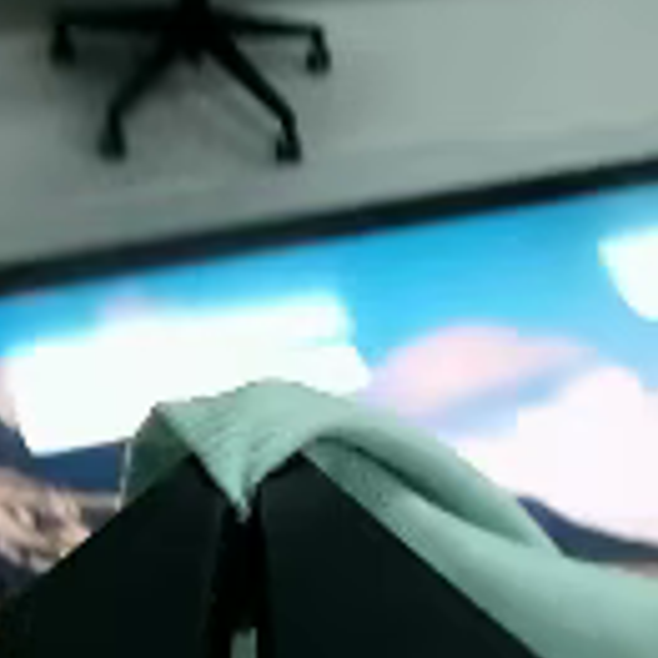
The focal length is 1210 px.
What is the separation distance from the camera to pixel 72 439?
93.9cm

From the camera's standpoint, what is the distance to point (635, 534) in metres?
0.945

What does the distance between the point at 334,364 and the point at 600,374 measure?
0.783ft

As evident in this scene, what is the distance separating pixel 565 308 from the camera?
1133mm

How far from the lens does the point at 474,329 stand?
3.593 ft

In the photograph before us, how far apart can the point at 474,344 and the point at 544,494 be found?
0.172 m

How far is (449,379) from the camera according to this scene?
1.045 m

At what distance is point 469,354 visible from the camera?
1.070 m

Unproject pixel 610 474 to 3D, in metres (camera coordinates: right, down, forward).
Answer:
(0.223, 0.116, 0.986)

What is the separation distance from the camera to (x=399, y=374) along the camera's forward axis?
3.416ft

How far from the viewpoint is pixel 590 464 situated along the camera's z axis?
0.991 meters

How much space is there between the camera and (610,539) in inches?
36.88

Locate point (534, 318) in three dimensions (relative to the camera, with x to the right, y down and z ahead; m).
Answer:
(0.187, -0.009, 1.117)

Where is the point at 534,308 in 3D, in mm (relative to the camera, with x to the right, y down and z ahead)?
(189, -19, 1127)
